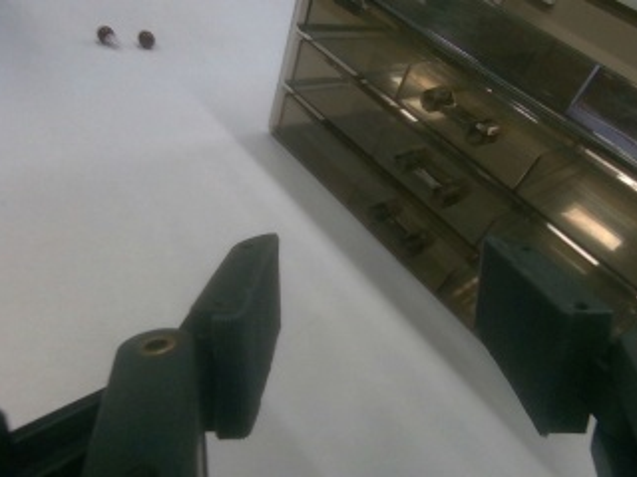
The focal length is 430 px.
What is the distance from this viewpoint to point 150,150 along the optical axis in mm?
249

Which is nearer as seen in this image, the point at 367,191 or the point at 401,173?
the point at 401,173

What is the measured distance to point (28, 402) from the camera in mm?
146

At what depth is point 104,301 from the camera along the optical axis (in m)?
0.178

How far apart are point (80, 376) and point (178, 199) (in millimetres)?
100

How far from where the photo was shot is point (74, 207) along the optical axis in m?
0.207

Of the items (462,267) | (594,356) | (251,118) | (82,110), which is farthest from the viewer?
(251,118)

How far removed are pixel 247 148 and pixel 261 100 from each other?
2.53 inches

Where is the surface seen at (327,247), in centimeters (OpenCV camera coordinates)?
(0.5, 0.5, 23.2)

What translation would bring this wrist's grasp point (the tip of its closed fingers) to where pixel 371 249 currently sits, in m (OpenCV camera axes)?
(0.015, 0.000, 0.126)

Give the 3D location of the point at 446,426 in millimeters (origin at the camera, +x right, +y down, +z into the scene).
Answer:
(53, 78, 176)

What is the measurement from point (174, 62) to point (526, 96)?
0.258 m

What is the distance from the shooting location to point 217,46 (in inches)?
14.23

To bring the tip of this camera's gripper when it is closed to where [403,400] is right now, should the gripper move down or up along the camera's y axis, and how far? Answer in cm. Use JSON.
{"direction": "down", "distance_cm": 6.2}

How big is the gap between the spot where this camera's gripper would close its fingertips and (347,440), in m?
0.087

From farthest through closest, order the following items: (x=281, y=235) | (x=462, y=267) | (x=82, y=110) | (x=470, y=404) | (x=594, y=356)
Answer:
(x=82, y=110) > (x=281, y=235) > (x=462, y=267) > (x=470, y=404) > (x=594, y=356)

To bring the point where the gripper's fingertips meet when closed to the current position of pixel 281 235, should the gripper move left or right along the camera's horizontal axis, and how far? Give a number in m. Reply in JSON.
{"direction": "left", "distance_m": 0.033}

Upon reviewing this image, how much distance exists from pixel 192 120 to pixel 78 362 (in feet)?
0.559

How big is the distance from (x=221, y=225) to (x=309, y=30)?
0.115 metres

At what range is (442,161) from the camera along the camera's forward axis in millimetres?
195

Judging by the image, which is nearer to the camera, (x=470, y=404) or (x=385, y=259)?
(x=470, y=404)

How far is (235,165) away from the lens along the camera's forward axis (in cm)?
25.9

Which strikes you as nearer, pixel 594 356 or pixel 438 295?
pixel 594 356

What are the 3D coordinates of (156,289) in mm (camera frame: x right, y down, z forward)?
(-69, 22, 188)

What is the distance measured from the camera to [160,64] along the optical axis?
1.036ft

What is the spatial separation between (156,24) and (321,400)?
33.2 centimetres

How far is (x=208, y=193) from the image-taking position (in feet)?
0.776
